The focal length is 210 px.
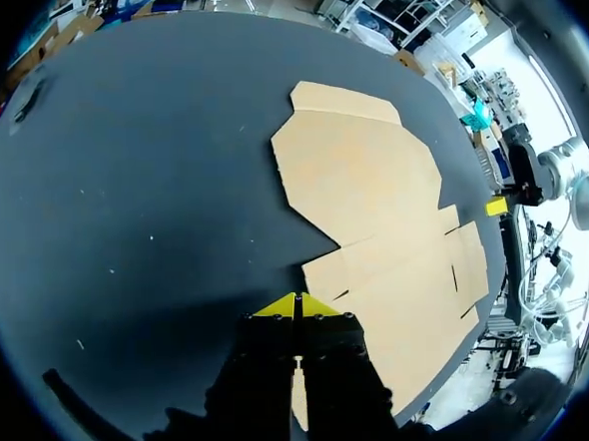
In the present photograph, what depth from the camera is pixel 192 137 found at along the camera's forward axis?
0.145 metres

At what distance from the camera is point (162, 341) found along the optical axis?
10.2cm

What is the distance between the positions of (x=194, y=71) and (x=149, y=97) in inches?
2.20

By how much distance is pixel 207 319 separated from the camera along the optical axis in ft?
0.389

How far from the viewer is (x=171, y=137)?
0.138 metres

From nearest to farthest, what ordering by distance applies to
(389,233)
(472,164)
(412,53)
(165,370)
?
(165,370), (389,233), (472,164), (412,53)

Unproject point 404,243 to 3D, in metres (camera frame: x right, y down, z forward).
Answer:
(0.117, 0.025, 0.202)

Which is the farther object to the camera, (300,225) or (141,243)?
(300,225)

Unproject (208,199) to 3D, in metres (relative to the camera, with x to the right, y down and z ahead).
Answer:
(-0.061, -0.015, 0.139)

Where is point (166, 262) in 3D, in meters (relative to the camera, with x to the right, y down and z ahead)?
(-0.084, 0.028, 0.118)

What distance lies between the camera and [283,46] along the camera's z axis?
8.65 inches

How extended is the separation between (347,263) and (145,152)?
0.613 feet

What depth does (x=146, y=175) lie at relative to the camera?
0.125 meters

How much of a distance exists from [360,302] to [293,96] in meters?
0.209

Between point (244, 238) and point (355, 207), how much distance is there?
103 mm

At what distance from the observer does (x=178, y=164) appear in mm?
136

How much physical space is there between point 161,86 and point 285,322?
8.73 inches

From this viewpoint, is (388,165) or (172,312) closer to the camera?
(172,312)

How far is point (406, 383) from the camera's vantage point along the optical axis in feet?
0.520

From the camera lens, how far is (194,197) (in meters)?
0.136

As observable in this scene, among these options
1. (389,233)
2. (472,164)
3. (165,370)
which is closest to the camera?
(165,370)

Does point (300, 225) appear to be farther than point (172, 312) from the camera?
Yes

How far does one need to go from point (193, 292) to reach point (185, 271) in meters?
0.015
